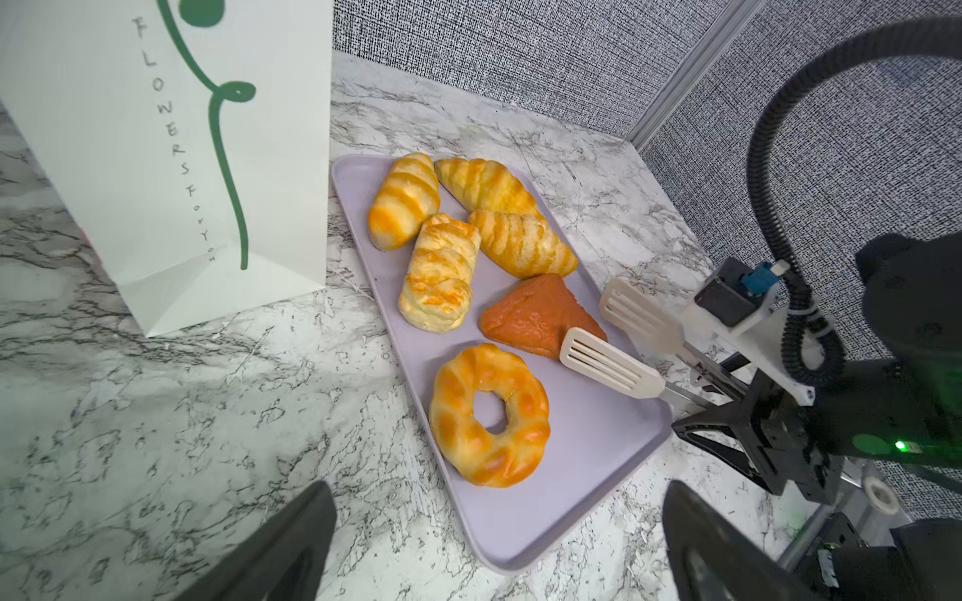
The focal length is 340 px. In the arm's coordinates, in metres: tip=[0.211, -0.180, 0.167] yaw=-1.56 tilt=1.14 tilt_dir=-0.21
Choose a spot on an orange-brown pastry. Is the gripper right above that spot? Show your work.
Orange-brown pastry: pixel (529, 320)
Where the gripper would land: (377, 539)
Gap right in the image: about 0.100 m
Gap up in the image: about 0.161 m
Image right, in the arm's axes = (cos(yaw), sin(yaw)) = (cos(-1.56), sin(-1.56)) = (0.011, -1.000)
Image up, in the arm's axes = (-sin(yaw), cos(yaw)) = (1.000, 0.011)
Move = gap right * image right + gap up * image up = 0.100 * (0.011, -1.000) + 0.161 * (1.000, 0.011) = (0.162, -0.098) m
New position = tip + move = (0.211, -0.180) + (0.162, -0.098) = (0.373, -0.278) m
Length of the move = sqrt(0.162^2 + (-0.098)^2) = 0.189 m
Lined up (within 0.02 m)? 0.189 >= 0.02, so no
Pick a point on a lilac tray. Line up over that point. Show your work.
Lilac tray: pixel (609, 428)
Where the gripper would land: (377, 539)
Gap right in the image: about 0.208 m
Gap up in the image: about 0.092 m
Image right, in the arm's axes = (cos(yaw), sin(yaw)) = (cos(-1.56), sin(-1.56)) = (0.011, -1.000)
Image up, in the arm's axes = (-sin(yaw), cos(yaw)) = (1.000, 0.011)
Move = gap right * image right + gap up * image up = 0.208 * (0.011, -1.000) + 0.092 * (1.000, 0.011) = (0.094, -0.207) m
New position = tip + move = (0.211, -0.180) + (0.094, -0.207) = (0.305, -0.387) m
Length of the move = sqrt(0.094^2 + (-0.207)^2) = 0.227 m
Lined up already (within 0.02 m)? 0.227 >= 0.02, so no
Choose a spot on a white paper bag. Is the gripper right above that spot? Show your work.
White paper bag: pixel (142, 86)
Where the gripper would land: (377, 539)
Gap right in the image: about -0.142 m
Gap up in the image: about 0.127 m
Image right, in the arm's axes = (cos(yaw), sin(yaw)) = (cos(-1.56), sin(-1.56)) = (0.011, -1.000)
Image up, in the arm's axes = (-sin(yaw), cos(yaw)) = (1.000, 0.011)
Move = gap right * image right + gap up * image up = -0.142 * (0.011, -1.000) + 0.127 * (1.000, 0.011) = (0.125, 0.143) m
New position = tip + move = (0.211, -0.180) + (0.125, 0.143) = (0.336, -0.037) m
Length of the move = sqrt(0.125^2 + 0.143^2) = 0.190 m
Lined up (within 0.02 m)? 0.190 >= 0.02, so no
